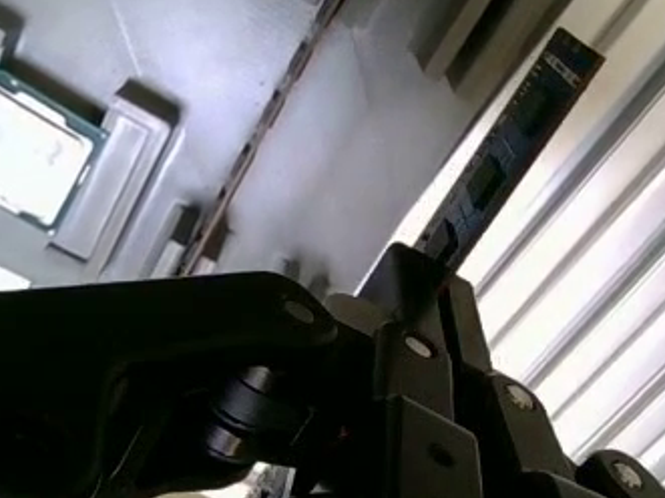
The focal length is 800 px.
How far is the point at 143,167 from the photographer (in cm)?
23.5

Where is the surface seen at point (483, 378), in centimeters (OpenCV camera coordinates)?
(2.4, 2.1, 12.4)

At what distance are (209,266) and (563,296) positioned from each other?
117mm

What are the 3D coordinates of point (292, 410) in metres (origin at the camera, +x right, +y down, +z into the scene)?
(-0.005, 0.022, 0.105)

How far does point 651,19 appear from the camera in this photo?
227 mm

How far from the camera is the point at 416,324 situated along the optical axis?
127 millimetres

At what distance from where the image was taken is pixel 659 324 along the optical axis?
0.27m

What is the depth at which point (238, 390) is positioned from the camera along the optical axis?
0.334 feet

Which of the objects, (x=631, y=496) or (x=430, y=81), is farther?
(x=430, y=81)

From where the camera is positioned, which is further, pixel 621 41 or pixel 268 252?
pixel 268 252

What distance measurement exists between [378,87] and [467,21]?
0.03m

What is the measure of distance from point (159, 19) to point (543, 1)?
0.11 m

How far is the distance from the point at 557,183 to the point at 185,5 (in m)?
0.12

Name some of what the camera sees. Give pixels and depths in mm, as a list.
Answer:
- ram (519,147): 151 mm
- grey parts holder (147,157): 233 mm

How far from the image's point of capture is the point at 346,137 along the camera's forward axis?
0.24 metres

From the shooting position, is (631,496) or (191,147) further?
(191,147)

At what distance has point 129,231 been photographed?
249mm

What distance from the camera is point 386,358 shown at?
11.1cm
